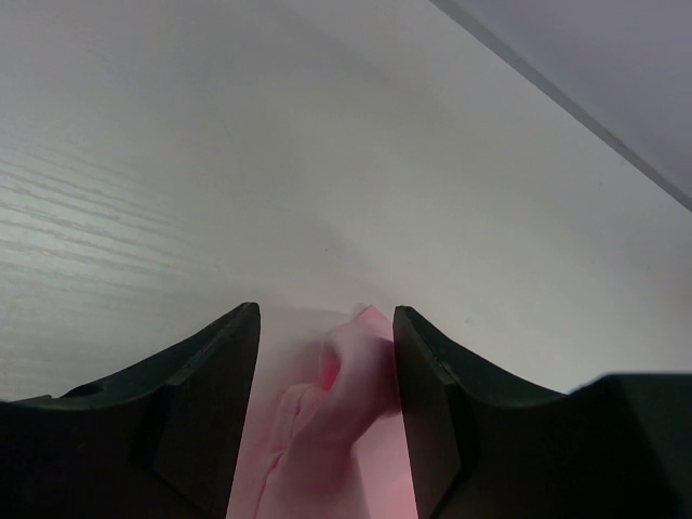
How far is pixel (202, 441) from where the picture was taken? 9.3 cm
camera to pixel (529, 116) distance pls 30.5 cm
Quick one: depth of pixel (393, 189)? 22.7 cm
